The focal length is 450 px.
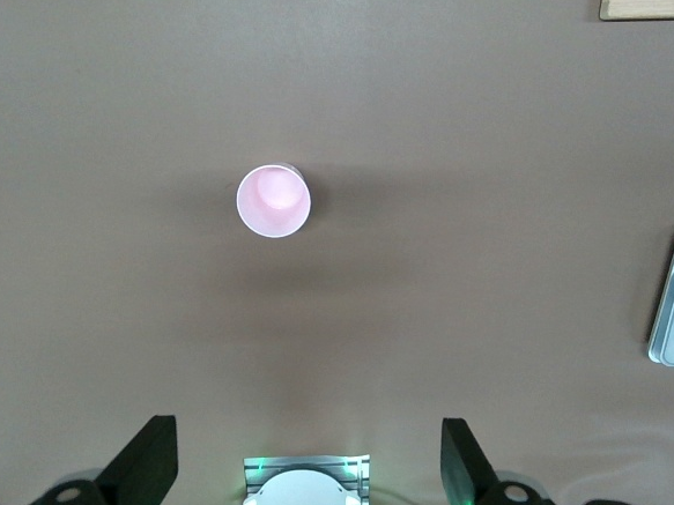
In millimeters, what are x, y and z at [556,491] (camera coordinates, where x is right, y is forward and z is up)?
(364, 728, -397)

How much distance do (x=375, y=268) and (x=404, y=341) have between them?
4.64 inches

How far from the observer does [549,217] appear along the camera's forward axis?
561mm

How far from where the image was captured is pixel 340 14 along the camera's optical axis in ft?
1.559

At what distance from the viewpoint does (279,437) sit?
0.670 m

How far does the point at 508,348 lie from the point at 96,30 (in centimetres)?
63.7

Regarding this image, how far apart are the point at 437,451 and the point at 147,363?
453 mm

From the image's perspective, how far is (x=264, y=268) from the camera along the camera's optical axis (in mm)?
574

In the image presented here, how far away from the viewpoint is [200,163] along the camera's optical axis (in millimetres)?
526

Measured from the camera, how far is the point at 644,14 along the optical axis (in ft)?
1.573

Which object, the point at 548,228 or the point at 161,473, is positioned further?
the point at 548,228

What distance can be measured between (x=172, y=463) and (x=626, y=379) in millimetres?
709

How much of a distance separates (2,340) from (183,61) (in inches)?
17.48

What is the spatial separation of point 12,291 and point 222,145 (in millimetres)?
340

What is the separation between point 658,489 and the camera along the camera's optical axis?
73.2cm

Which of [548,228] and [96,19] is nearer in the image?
[96,19]

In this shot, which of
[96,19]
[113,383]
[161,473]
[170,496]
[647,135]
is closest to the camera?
[161,473]

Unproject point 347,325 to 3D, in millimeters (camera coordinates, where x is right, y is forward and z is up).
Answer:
(14, 606, -99)

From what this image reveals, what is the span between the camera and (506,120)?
1.701ft

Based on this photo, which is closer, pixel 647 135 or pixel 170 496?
pixel 647 135

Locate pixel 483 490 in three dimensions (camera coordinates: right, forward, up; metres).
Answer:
(0.037, 0.111, -0.060)

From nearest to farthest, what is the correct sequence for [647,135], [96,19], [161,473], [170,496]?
[161,473]
[96,19]
[647,135]
[170,496]

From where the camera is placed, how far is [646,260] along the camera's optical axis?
58.5 cm
